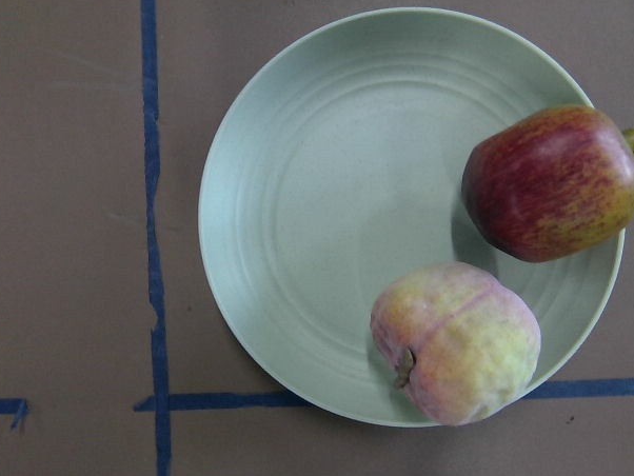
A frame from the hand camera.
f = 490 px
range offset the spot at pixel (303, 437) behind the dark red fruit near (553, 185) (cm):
8.3
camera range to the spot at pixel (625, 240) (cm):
28.3
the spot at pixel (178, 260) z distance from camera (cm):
30.8
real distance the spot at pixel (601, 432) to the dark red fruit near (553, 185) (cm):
16.4
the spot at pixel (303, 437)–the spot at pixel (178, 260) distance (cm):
13.4
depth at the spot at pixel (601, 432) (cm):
28.1
